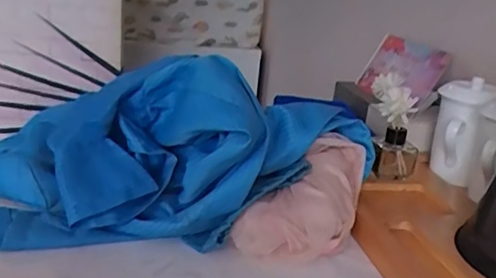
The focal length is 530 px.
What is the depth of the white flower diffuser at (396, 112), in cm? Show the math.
Opposite edges: (393, 72), (395, 179)
Physical span ≈ 12.7 cm
Span in pixels = √((395 - 393)² + (179 - 72)²) = 107 px
Depth = focal length × physical span / span in pixels = 530 × 12.7 / 107 = 62.9 cm
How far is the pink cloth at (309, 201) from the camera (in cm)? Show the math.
Opposite edges: (253, 255), (362, 146)
Physical span ≈ 15.0 cm
Span in pixels = √((362 - 253)² + (255 - 146)²) = 154 px
Depth = focal length × physical span / span in pixels = 530 × 15.0 / 154 = 51.6 cm
